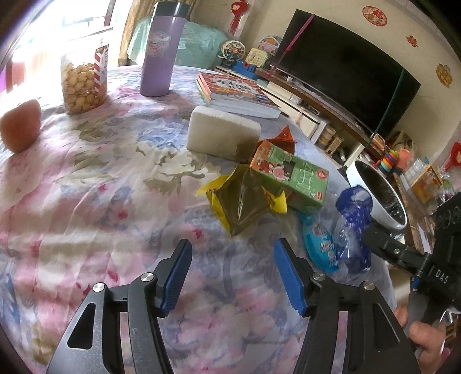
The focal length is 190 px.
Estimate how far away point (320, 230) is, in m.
0.19
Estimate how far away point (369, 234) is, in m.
0.14
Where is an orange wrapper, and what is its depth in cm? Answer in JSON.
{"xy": [284, 140], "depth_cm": 23.2}
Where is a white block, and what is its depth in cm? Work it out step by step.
Position in the image: (216, 133)
Edges: (188, 126), (257, 142)
Apparent size = √((257 − 188)² + (142 − 126)²) = 71 px
True size ≈ 8.2 cm
Depth = focal length × true size / apparent size = 190 × 8.2 / 71 = 21.9 cm
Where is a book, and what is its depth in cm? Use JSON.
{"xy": [228, 94], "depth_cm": 31.8}
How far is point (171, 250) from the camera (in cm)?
13.9
